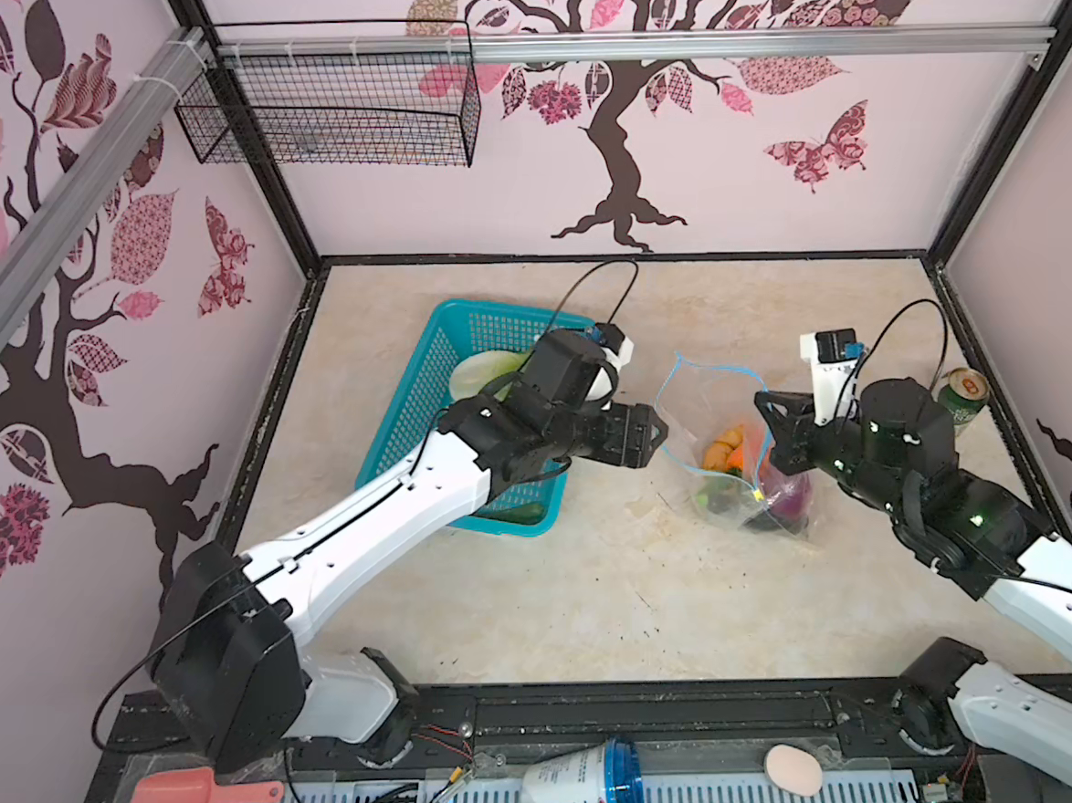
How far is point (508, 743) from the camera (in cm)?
75.3
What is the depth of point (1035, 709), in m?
0.585
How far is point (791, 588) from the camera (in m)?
0.867
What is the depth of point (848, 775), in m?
0.731
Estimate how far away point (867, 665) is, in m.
0.802
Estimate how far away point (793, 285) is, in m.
1.198
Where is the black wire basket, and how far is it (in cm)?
(271, 92), 96.5 cm
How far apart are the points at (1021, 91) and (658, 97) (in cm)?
54.2
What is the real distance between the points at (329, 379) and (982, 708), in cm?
96.5
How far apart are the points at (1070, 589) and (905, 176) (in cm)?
84.0
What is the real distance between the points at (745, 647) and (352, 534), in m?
0.561
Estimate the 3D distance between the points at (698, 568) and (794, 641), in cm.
14.2
